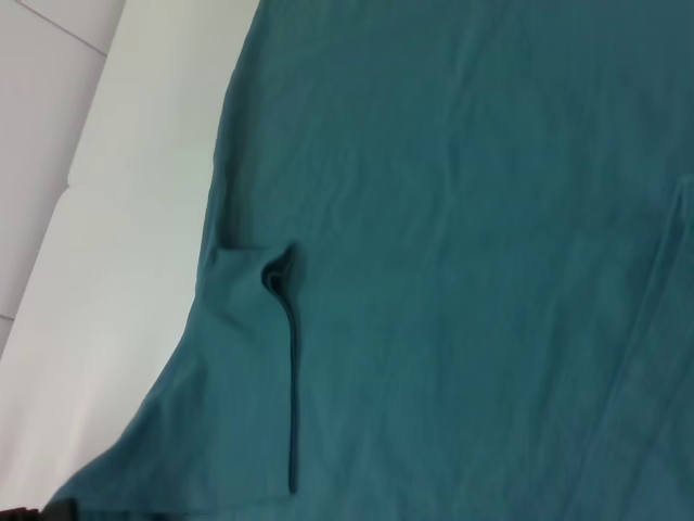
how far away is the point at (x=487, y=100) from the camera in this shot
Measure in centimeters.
39 centimeters
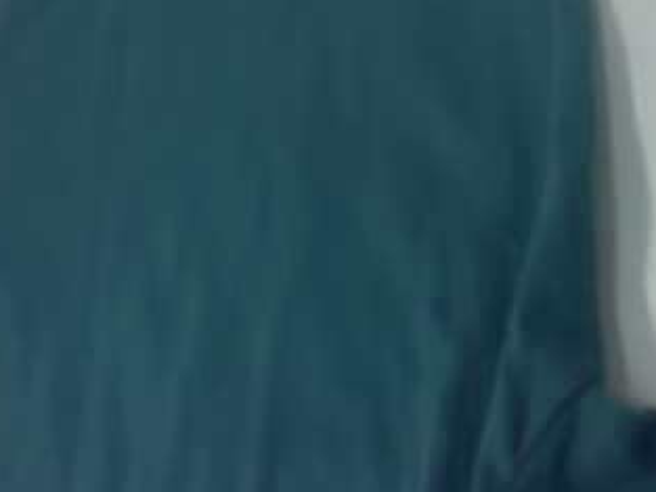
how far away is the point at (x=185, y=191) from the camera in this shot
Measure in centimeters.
37 centimeters
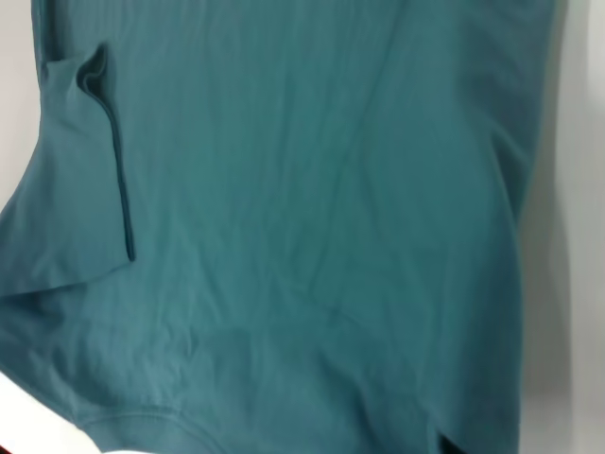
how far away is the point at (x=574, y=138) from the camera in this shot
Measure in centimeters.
29 centimeters
